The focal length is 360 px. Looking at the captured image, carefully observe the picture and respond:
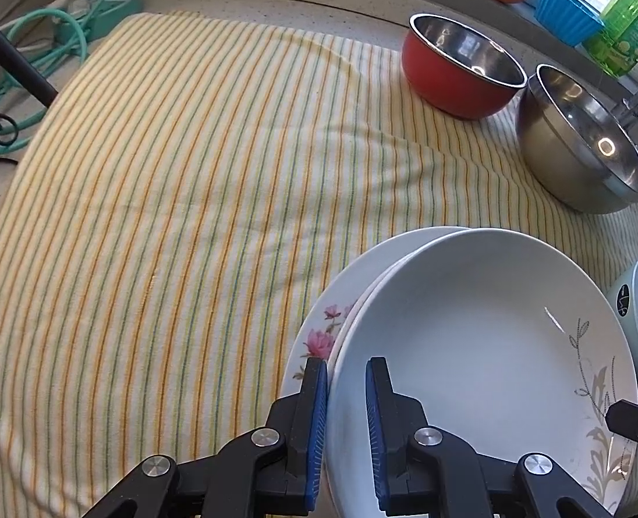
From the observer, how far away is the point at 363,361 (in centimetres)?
12.9

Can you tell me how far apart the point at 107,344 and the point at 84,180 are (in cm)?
10.3

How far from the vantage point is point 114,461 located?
13.1 cm

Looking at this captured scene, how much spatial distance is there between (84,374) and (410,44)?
308mm

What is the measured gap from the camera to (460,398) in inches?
5.85

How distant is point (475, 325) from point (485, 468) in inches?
4.07

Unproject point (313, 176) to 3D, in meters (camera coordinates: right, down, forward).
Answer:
(-0.004, -0.049, 0.212)

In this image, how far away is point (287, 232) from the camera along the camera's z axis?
19.8 cm

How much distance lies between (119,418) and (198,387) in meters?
0.044

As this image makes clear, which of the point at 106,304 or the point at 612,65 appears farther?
the point at 612,65

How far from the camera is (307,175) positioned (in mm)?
211

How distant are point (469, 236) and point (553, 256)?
0.056m

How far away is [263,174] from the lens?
0.206m

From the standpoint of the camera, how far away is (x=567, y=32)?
349mm

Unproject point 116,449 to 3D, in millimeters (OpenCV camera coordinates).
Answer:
(-99, 88, 133)

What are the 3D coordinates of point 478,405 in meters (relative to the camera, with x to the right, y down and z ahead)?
(0.076, 0.070, 0.149)

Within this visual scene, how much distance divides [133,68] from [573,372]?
14.50 inches

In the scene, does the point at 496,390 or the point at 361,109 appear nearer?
the point at 496,390

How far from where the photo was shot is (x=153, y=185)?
0.625 feet

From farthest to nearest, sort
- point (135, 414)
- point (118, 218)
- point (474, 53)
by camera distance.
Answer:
point (474, 53)
point (118, 218)
point (135, 414)

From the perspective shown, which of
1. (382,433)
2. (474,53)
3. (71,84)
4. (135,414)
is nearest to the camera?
(382,433)

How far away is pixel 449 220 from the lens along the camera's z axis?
0.223 m

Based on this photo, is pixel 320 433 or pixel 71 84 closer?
pixel 320 433
